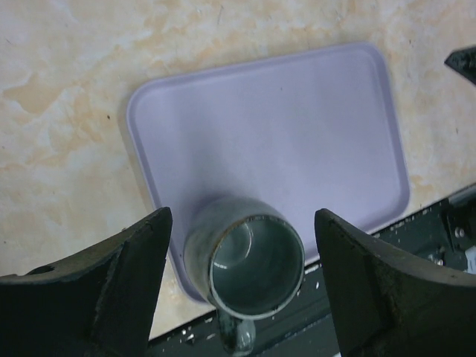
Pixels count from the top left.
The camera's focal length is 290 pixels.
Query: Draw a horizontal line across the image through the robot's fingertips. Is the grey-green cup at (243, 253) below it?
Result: Yes.
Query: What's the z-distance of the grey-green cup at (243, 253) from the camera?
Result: Somewhere near 29.1 cm.
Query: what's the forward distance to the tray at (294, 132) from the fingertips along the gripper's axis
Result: 16.6 cm from the fingertips.
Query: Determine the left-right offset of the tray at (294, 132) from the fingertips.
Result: Maybe 5.6 cm right.
